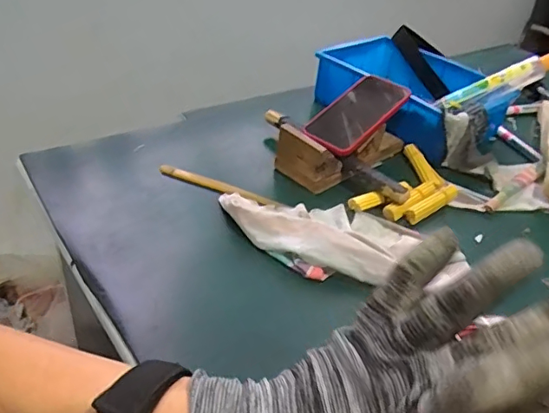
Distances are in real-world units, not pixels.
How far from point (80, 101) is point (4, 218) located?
0.458m

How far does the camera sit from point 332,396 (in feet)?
0.740

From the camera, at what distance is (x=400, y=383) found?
215 mm

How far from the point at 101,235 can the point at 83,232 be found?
0.019 m

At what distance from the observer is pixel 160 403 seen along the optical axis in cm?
23.4

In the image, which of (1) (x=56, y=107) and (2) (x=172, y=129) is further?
(1) (x=56, y=107)

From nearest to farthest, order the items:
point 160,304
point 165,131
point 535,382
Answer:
point 535,382 < point 160,304 < point 165,131

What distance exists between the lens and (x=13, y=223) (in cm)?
118.0

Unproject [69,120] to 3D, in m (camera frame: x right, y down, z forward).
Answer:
(-0.596, -0.251, 1.503)

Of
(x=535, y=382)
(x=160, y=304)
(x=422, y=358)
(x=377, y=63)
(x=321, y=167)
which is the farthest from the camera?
(x=377, y=63)

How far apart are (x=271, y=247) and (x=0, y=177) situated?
754 mm

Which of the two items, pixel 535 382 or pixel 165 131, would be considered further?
pixel 165 131

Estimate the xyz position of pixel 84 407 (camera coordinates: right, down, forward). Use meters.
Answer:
(-0.088, 0.093, 0.236)

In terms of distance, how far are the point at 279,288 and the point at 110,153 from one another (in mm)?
318

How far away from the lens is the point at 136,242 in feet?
1.874

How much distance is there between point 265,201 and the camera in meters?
0.655

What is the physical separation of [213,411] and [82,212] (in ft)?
1.402

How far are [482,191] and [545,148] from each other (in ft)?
0.434

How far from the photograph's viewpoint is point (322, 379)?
23.4cm

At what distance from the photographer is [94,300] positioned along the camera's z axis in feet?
1.649

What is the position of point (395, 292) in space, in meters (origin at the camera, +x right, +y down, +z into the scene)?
(0.057, 0.041, 0.242)

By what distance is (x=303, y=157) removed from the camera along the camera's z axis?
672 millimetres

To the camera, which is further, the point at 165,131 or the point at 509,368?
the point at 165,131
